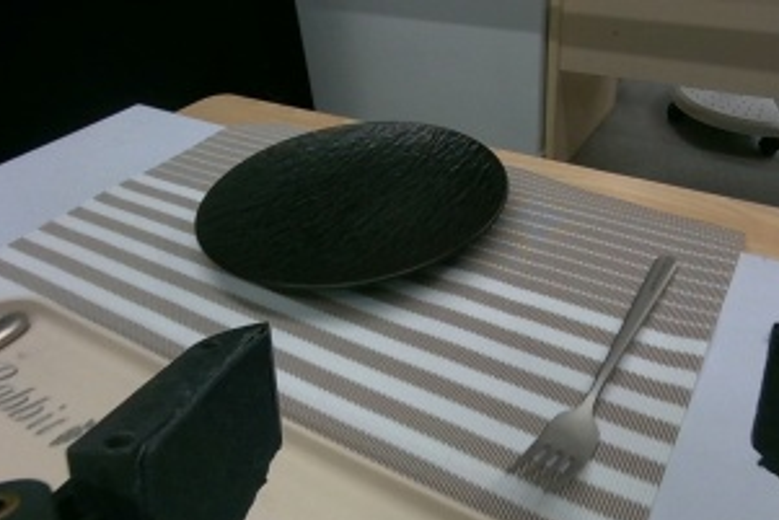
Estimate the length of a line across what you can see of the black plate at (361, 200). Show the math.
Real span ≈ 20.3 cm
Edge pixels: (198, 235), (505, 174)
Span in the image = √((505 - 198)² + (235 - 174)²) = 313 px
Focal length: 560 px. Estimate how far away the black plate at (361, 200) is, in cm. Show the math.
Distance from the camera = focal length × real span / span in the image = 560 × 20.3 / 313 = 36.3 cm
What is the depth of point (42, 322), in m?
0.324
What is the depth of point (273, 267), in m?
0.331
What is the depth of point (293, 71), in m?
1.431
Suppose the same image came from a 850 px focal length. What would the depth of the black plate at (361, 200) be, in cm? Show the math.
Distance from the camera = focal length × real span / span in the image = 850 × 20.3 / 313 = 55.1 cm
